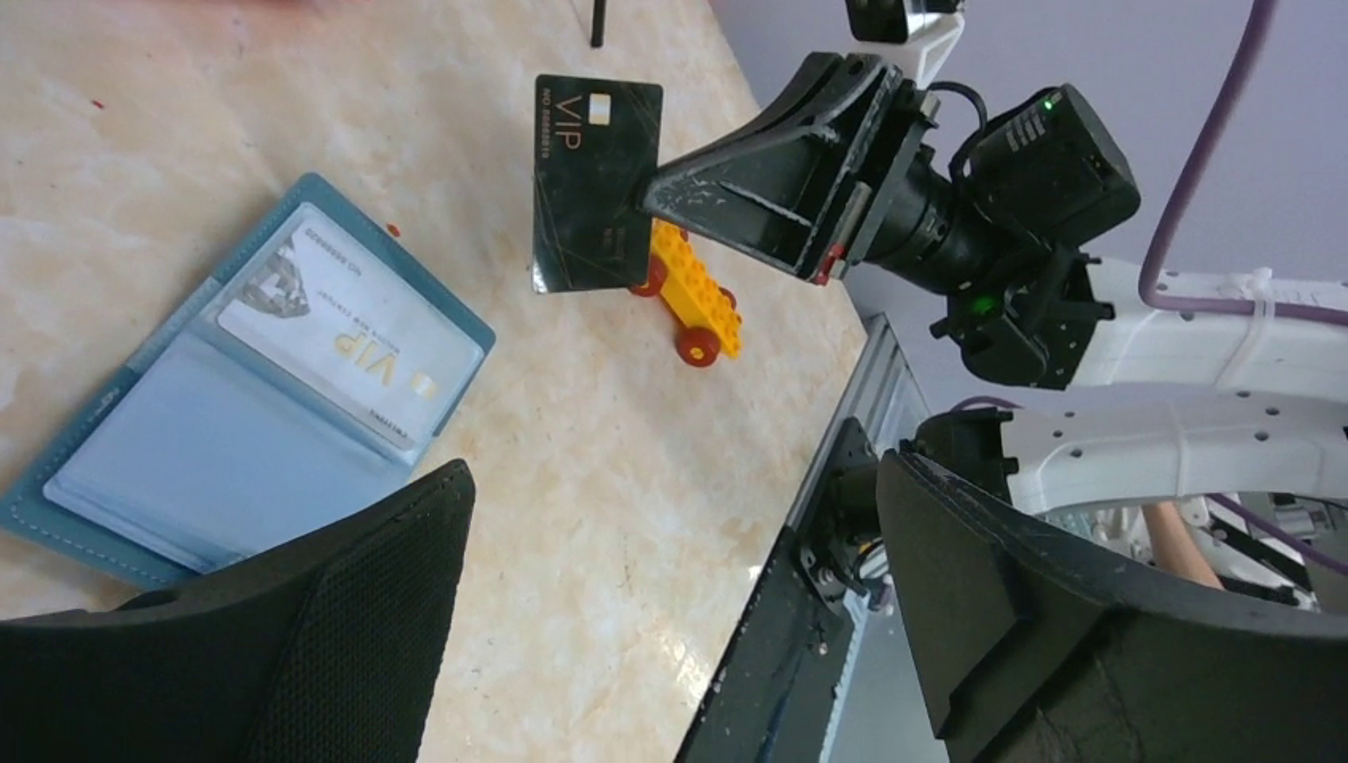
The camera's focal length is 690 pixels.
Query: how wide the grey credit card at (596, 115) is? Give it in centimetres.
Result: 4 cm
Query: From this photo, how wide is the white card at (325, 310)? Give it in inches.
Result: 2 in
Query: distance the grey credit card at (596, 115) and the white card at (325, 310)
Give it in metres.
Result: 0.13 m
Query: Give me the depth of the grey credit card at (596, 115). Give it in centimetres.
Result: 27 cm
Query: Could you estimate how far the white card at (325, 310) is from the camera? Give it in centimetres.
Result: 26 cm
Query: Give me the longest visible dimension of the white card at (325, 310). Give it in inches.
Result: 3 in
